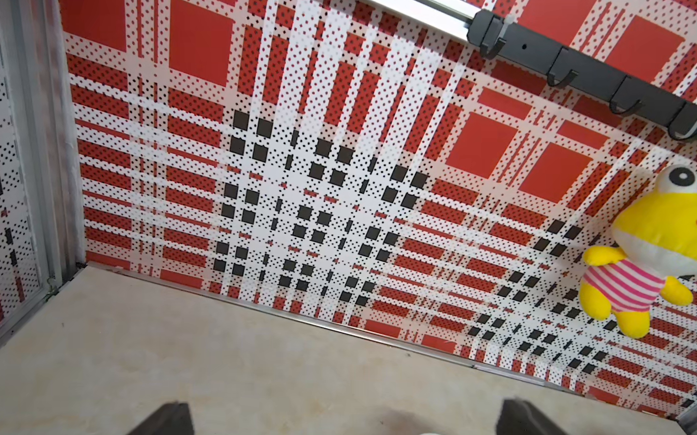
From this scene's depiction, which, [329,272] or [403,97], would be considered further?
[329,272]

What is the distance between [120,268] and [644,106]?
745mm

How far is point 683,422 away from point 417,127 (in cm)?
83.9

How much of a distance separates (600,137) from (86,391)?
0.686 meters

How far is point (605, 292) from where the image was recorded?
1.533ft

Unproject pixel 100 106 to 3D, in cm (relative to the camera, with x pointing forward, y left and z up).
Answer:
(41.7, 31.3, 13.1)

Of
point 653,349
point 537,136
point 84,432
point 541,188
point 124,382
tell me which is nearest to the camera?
point 84,432

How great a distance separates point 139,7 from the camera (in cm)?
36.5

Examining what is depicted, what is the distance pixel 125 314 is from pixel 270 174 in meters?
0.271

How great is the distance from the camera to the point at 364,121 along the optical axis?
43.1cm

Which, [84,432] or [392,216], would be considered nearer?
[84,432]

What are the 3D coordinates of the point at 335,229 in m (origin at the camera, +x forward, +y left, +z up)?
(0.515, 0.021, -0.018)

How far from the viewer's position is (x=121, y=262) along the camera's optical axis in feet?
1.751

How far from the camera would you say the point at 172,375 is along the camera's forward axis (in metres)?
0.405

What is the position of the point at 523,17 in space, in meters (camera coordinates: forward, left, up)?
(0.370, -0.188, 0.201)

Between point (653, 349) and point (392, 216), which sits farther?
point (653, 349)

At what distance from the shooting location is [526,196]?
489mm

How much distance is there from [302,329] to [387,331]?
0.176 m

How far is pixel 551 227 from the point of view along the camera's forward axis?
51.5 cm

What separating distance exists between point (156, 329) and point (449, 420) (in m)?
0.442

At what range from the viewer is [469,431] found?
489 mm

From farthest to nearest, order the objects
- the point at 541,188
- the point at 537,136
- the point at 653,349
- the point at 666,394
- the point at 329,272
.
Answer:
the point at 666,394 > the point at 653,349 > the point at 329,272 > the point at 541,188 > the point at 537,136

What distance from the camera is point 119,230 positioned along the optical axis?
50.7 cm
